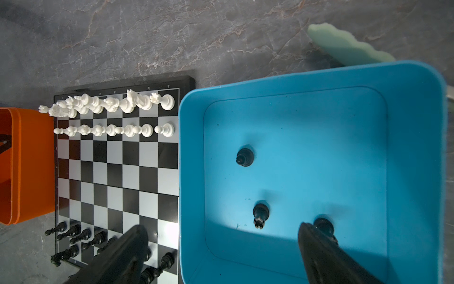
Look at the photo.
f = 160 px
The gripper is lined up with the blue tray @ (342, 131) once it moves 119 mm to the right and 26 mm up.
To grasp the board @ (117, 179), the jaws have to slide left.
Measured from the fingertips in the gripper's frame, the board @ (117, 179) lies 152 mm to the left, 65 mm down and 126 mm forward.
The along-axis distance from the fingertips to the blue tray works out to 78 mm.
